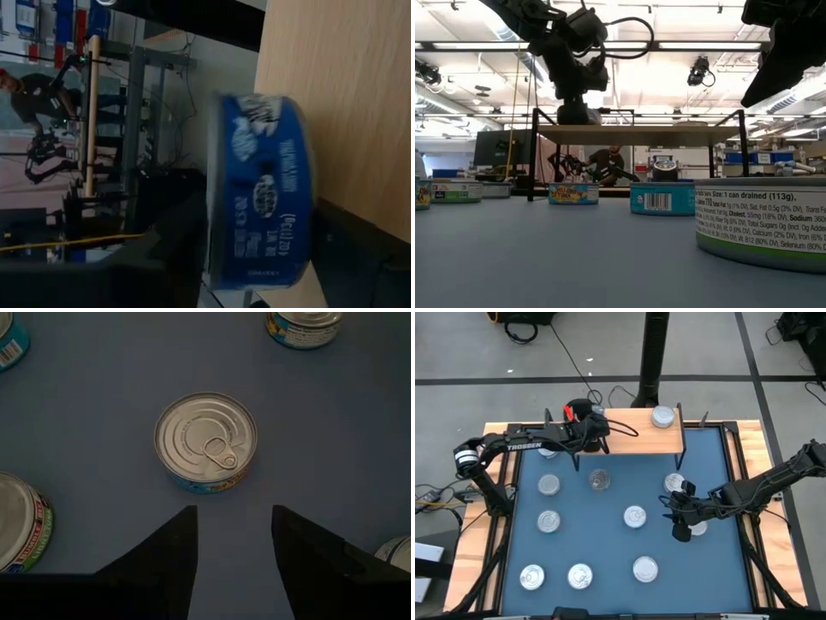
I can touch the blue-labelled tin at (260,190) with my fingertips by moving 0.3 centimeters to the left, 1.6 centimeters up and 2.0 centimeters back.
